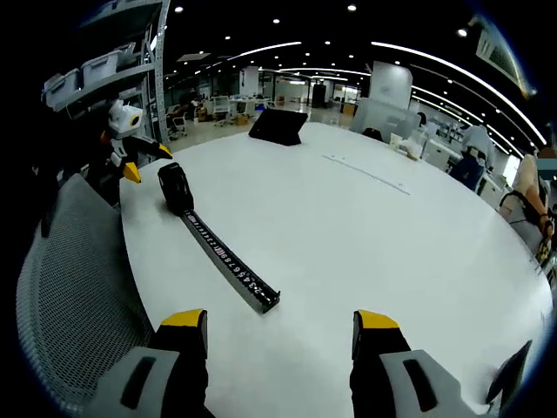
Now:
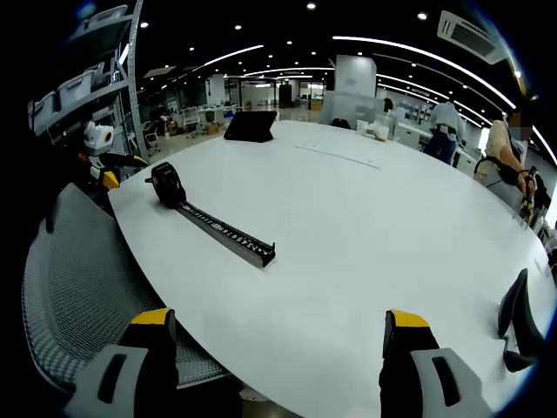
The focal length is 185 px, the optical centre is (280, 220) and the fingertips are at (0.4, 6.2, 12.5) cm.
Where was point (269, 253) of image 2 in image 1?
[272, 300]
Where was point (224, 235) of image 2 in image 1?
[226, 266]
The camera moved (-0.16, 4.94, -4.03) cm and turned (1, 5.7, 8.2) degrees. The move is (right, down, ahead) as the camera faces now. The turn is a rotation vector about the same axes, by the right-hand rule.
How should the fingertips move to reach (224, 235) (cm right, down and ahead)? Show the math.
Same point in image 1: (226, 266)
Lens distortion: small
Without the rotation = (226, 266) rotated by (-1, -5.7, -8.2) degrees = (213, 280)
Shift in y = 280 - 235 = 45 px
Pixels from centre = 280 - 220 = 60 px
Depth = (focal length × move down - pixels from centre × move ahead) / shift = (185 × 4.94 - 60 × (-4.03)) / 45 = (913.9 - (-241.8)) / 45 = 1155.7 / 45 = 25.7 cm
Right of the camera ≈ -8.0 cm
Down from the camera ≈ 2.1 cm
From the fingertips = (right, down, depth) - fingertips = (-8.0, 2.1, 25.7) - (0.4, 6.2, 12.5) = (-8.4, -4.1, 13.2) cm
Would closing now pinch that exact spot? no
